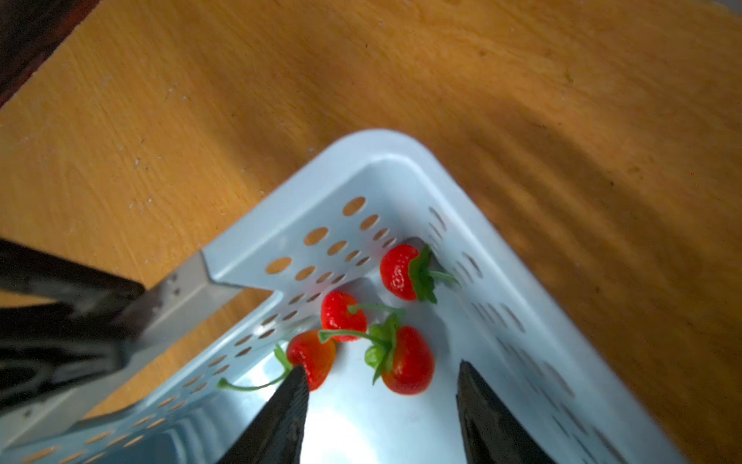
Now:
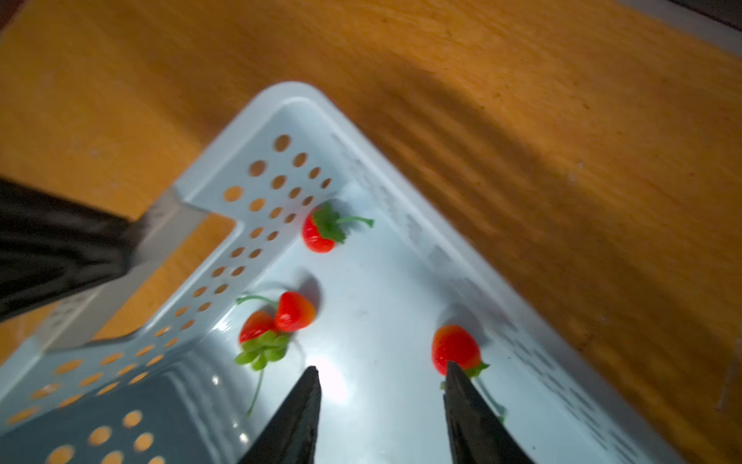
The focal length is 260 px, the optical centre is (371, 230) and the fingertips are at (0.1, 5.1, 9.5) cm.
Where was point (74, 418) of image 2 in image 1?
out of view
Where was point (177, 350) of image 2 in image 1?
[184, 409]
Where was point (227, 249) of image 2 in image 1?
[258, 319]
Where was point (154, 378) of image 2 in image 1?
[153, 437]
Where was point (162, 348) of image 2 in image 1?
[164, 413]
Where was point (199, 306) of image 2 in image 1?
[214, 371]
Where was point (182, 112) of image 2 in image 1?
[231, 131]
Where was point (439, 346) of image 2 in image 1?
out of view
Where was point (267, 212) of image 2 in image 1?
[314, 278]
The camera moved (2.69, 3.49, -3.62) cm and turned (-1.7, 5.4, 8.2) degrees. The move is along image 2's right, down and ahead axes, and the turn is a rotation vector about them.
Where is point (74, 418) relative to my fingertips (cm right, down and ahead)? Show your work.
Same point in image 1: out of view, so can't triangulate
Depth ≈ 13.4 cm
Right of the camera ≈ -15.4 cm
Down from the camera ≈ 9.0 cm
Offset = (right, down, depth) - fingertips = (-15.4, 9.0, 13.4) - (0.1, 5.1, 9.5) = (-15.5, 3.9, 3.9) cm
Would closing now pinch that exact spot? no
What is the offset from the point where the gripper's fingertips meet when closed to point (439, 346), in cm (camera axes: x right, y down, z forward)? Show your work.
Same point in image 1: out of view, so can't triangulate
Depth ≈ 14.3 cm
Right of the camera ≈ 3.7 cm
Down from the camera ≈ 5.9 cm
Offset = (right, down, depth) - fingertips = (3.7, 5.9, 14.3) - (0.1, 5.1, 9.5) = (3.6, 0.8, 4.8) cm
Would closing now pinch that exact spot? no
